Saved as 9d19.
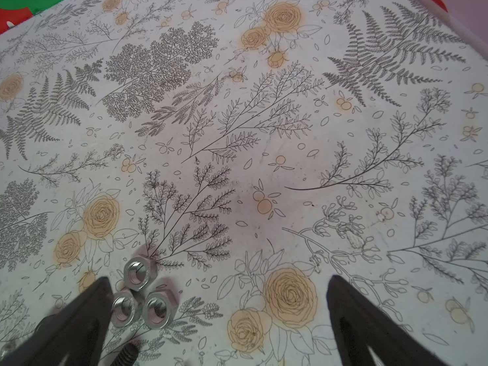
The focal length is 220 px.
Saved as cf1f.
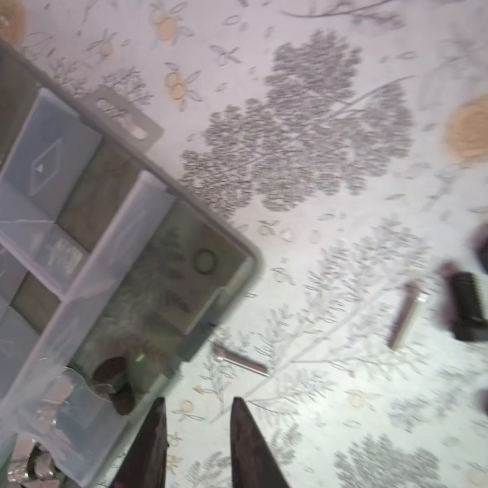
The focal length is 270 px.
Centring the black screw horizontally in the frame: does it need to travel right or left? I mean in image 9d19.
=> right
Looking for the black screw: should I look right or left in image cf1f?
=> right
